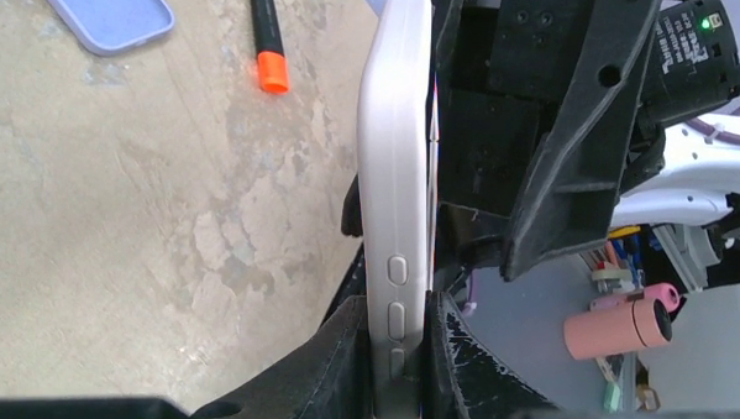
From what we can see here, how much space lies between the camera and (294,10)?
564mm

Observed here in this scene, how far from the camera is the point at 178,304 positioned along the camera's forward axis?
377mm

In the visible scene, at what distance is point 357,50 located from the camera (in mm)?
621

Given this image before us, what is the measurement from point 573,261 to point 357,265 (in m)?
0.49

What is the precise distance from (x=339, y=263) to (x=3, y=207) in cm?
25.3

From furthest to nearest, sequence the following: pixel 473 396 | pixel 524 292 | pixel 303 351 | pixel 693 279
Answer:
pixel 693 279 → pixel 524 292 → pixel 303 351 → pixel 473 396

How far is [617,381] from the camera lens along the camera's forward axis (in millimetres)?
800

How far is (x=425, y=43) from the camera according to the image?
0.337 ft

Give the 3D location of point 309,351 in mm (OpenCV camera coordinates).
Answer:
(-11, 26, 100)

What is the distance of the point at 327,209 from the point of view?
1.662ft

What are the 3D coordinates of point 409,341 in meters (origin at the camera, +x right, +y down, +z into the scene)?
(0.008, 0.027, 0.108)

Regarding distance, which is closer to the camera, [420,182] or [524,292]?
[420,182]

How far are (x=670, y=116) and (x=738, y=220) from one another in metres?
0.28

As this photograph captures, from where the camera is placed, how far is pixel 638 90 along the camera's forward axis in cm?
18.3

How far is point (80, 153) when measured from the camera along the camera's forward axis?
0.36 metres

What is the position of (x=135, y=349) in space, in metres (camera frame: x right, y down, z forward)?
(-0.145, 0.087, 0.348)

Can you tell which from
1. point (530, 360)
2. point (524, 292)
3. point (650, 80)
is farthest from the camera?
point (524, 292)

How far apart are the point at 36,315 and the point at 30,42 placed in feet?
0.58

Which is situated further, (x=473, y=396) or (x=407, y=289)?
(x=407, y=289)

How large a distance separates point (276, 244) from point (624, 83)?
1.070 ft

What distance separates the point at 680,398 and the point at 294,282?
2765mm

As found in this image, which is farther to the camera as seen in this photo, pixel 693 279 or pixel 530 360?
pixel 693 279

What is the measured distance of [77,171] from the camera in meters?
0.36
